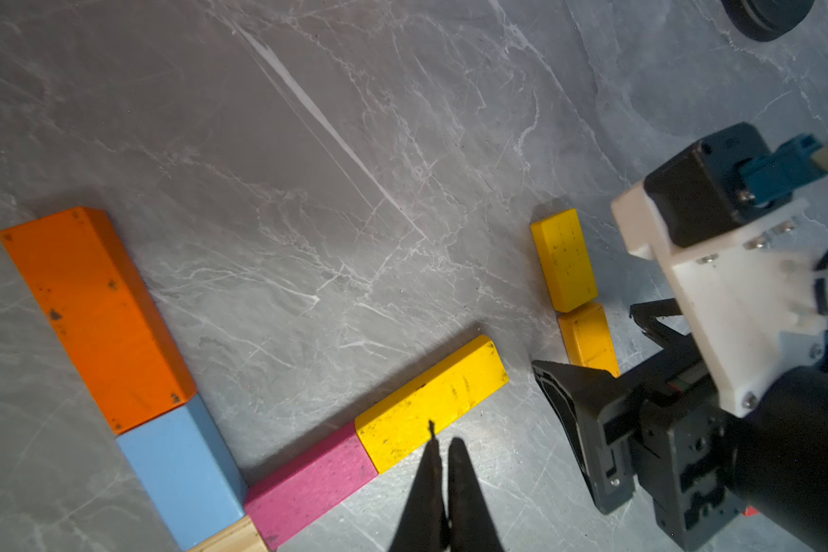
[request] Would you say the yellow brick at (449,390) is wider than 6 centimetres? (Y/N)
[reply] N
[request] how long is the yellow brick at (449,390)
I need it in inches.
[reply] 3.6 inches
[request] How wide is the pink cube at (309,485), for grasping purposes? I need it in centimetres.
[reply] 3.1 centimetres
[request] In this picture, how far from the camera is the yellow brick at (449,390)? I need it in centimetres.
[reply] 19.1 centimetres
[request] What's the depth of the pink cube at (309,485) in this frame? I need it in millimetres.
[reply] 170 millimetres
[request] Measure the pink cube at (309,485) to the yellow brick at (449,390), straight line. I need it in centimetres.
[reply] 8.7 centimetres
